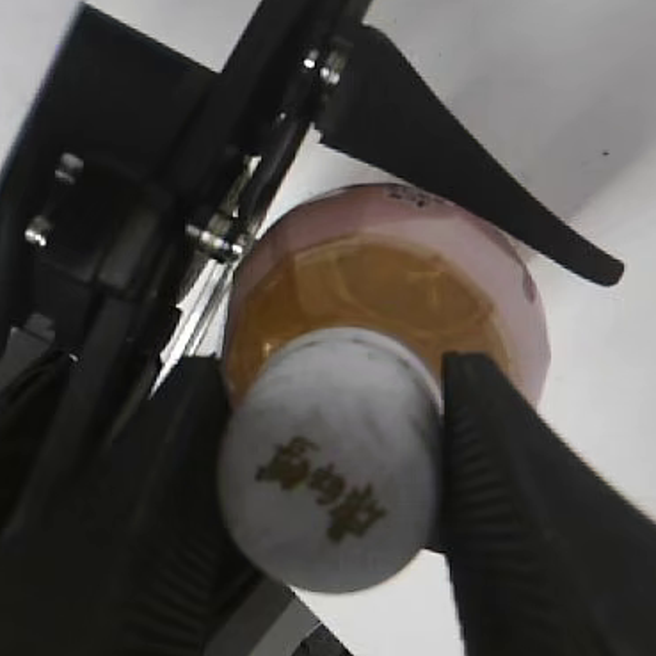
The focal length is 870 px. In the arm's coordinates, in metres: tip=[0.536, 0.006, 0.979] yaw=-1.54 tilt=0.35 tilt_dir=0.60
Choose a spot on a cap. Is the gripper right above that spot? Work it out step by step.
Cap: at (326, 464)
Going straight down, the gripper lands at: (335, 422)
Offset right in the image: about 0.001 m
Offset up in the image: about -0.002 m
Image right, in the arm's axes = (cos(yaw), sin(yaw)) = (cos(-1.54), sin(-1.54)) = (0.031, -1.000)
Image up, in the arm's axes = (-sin(yaw), cos(yaw)) = (1.000, 0.031)
Move = offset right * image right + offset up * image up = 0.001 * (0.031, -1.000) + (-0.002) * (1.000, 0.031) = (-0.002, -0.001) m
Target = tip + move = (0.536, 0.006) + (-0.002, -0.001) = (0.534, 0.005) m
Distance to move = sqrt((-0.002)^2 + (-0.001)^2) = 0.002 m
Lined up (within 0.02 m)? 0.002 < 0.02, so yes
